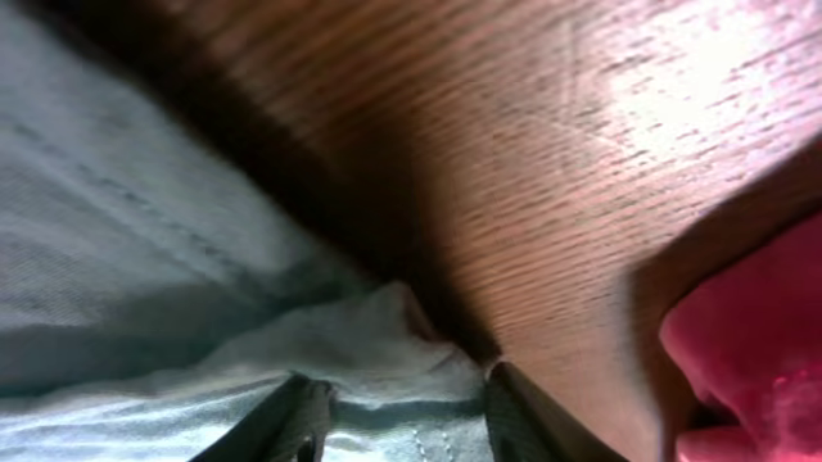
in gripper-cam coordinates, is the pale blue garment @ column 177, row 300 an up move or a down move?
(A) down (B) up

(B) up

Lateral shift needed to align the end effector with the pale blue garment?
(A) 0.040m to the left (B) 0.040m to the right

(A) 0.040m to the left

